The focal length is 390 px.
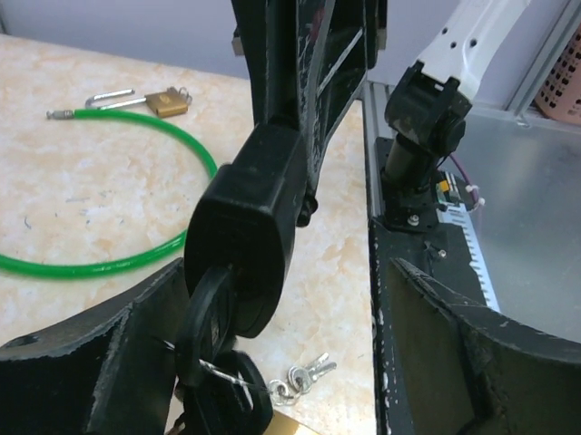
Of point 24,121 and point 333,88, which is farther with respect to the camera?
point 24,121

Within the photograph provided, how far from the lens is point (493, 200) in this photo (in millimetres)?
540

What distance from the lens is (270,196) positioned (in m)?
0.101

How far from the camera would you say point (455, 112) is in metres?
0.422

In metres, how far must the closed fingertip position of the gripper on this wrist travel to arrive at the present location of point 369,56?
0.112

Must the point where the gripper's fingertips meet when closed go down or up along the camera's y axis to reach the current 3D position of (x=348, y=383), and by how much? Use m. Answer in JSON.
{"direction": "down", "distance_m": 0.121}

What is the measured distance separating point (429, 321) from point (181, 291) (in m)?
0.072

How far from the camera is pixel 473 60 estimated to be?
0.408m

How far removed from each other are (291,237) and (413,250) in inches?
14.42

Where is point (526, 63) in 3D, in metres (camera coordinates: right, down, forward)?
(0.421, -0.275, 0.695)

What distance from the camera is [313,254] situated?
0.427 meters

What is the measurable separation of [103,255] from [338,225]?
25.6 cm

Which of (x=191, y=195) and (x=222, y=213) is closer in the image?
(x=222, y=213)

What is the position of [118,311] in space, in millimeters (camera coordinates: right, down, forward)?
(-41, 22, 92)

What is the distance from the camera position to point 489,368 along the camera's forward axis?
67 millimetres

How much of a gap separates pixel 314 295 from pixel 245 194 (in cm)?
30.3

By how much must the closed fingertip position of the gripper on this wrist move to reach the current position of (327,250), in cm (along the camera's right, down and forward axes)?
(4.1, 1.7, 28.6)

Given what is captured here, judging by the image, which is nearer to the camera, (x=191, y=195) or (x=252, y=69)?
(x=252, y=69)

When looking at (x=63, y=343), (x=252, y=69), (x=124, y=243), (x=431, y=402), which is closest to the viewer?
(x=63, y=343)

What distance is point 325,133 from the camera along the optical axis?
16.9 cm

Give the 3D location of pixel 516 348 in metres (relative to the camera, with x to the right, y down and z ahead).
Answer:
(0.039, 0.022, 0.066)

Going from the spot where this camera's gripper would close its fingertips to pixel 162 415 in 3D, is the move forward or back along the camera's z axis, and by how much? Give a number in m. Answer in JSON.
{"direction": "back", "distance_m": 0.045}

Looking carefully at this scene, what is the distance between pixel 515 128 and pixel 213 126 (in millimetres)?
539

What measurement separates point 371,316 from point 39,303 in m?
0.302

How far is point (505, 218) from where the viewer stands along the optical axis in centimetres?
51.4

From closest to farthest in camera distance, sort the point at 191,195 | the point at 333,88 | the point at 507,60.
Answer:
1. the point at 333,88
2. the point at 191,195
3. the point at 507,60

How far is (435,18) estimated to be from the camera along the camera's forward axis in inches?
26.33
